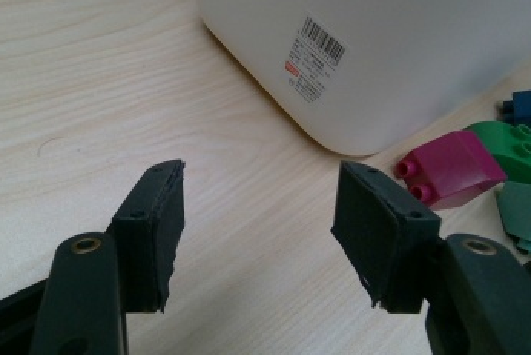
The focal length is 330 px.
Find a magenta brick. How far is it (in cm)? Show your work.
Position in the image: (448, 169)
Endpoints: (431, 142), (466, 202)
Span in the image = √((466 - 431)² + (202 - 142)²) = 69 px
Actual span ≈ 3.7 cm
Distance = focal length · actual span / span in the image = 330 · 3.7 / 69 = 17.7 cm
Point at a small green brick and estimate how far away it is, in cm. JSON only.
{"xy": [524, 151], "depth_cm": 19.4}
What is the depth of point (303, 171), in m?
0.18
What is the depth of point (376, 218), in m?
0.08
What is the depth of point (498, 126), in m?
0.21
